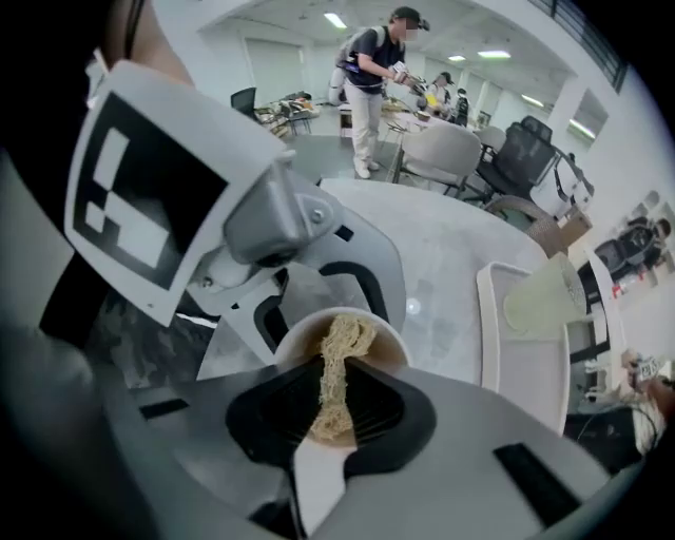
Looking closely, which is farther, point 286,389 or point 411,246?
point 411,246

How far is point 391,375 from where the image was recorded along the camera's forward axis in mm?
57

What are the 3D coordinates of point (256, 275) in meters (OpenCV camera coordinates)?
(-0.052, 0.001, 0.096)

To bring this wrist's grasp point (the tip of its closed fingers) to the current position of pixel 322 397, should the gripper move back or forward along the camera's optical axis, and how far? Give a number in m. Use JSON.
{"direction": "back", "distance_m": 0.032}

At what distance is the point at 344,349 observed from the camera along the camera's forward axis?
0.088 meters

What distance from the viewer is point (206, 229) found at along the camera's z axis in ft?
0.160

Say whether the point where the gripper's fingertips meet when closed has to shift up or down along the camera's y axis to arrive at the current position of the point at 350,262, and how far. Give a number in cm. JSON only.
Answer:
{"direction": "up", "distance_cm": 6.1}

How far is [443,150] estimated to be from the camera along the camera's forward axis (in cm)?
58.7

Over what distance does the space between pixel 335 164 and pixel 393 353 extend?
202.7 centimetres

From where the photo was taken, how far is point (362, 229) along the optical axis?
9.8 cm

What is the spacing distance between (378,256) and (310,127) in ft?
11.219

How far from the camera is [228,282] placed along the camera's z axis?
85mm

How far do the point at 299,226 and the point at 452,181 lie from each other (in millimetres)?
1196

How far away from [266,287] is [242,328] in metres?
0.044

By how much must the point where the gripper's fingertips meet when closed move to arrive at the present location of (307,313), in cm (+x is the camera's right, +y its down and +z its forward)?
(-3.0, -0.7, 7.7)

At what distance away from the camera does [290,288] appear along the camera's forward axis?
19.9cm

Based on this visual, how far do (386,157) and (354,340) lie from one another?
218.4 centimetres

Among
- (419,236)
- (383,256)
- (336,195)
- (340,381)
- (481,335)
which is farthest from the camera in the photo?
(336,195)

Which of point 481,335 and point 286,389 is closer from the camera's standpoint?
point 286,389

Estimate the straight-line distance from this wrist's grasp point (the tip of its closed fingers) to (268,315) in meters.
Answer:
0.054

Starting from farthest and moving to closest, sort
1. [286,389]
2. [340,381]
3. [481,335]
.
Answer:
[481,335], [340,381], [286,389]

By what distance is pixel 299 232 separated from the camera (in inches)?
2.55

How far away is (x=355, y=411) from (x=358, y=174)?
70.85 inches

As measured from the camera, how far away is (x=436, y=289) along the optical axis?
193mm

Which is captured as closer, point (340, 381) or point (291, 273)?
point (340, 381)

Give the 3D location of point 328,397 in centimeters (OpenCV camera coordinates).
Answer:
(-0.5, 6.6, 7.3)

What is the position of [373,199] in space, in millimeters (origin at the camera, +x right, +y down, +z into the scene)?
(65, -138, 275)
